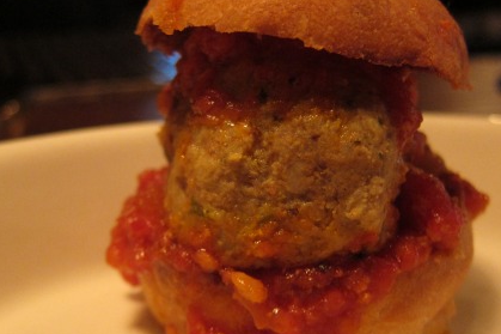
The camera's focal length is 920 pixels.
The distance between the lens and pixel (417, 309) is 0.177 m.
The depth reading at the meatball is 0.165 m.
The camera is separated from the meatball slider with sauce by 0.165 m.
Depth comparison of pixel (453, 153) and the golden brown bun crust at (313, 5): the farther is pixel (453, 153).
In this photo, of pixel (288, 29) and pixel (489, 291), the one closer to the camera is pixel (288, 29).
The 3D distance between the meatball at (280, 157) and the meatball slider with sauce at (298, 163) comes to 0.003 m.
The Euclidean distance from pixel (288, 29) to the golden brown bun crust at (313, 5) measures 0.006 m.
